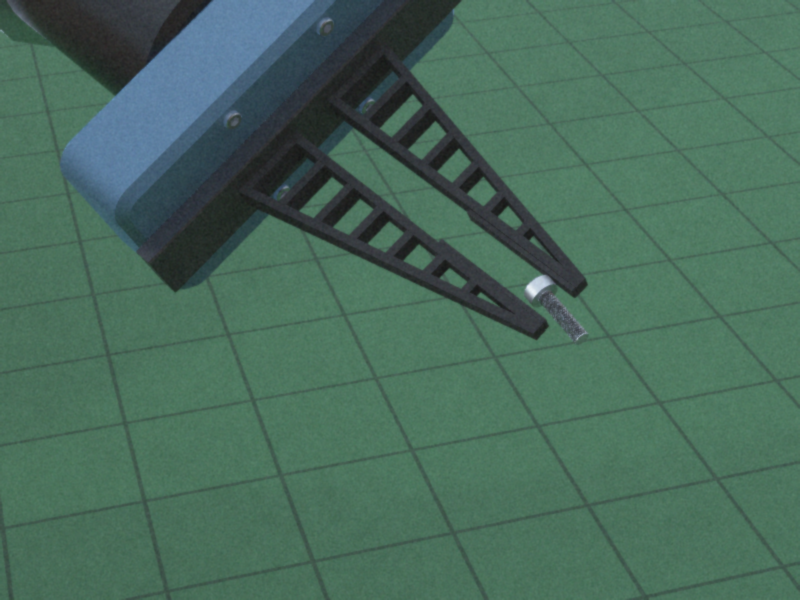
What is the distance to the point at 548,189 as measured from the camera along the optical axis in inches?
31.24

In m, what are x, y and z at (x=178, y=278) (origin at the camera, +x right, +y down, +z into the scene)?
(-0.058, -0.006, 0.416)

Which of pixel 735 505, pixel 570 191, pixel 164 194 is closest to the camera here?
pixel 164 194

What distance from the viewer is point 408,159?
40.4 centimetres

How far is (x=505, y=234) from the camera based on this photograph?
388mm

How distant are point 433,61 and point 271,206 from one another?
0.54 meters

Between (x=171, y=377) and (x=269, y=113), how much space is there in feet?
0.86

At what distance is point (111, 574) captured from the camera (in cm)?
55.4

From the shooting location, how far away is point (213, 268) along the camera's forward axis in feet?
1.43

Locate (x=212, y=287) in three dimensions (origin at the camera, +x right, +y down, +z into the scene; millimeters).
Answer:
(-84, -6, 718)

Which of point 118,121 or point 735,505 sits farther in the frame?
point 735,505

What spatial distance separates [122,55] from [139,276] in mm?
313

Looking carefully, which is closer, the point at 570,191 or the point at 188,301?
the point at 188,301

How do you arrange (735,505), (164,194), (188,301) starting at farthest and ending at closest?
1. (188,301)
2. (735,505)
3. (164,194)

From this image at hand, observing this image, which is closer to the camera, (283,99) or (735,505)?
(283,99)

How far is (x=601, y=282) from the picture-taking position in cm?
71.6

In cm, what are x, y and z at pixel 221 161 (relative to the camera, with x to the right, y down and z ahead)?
(-4.6, -3.6, 41.1)

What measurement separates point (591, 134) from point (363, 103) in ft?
1.39

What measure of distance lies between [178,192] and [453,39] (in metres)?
0.58

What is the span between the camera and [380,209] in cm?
40.0

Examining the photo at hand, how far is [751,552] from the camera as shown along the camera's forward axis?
55.8 cm

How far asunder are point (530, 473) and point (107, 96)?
41.1 centimetres

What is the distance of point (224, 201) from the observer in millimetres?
411
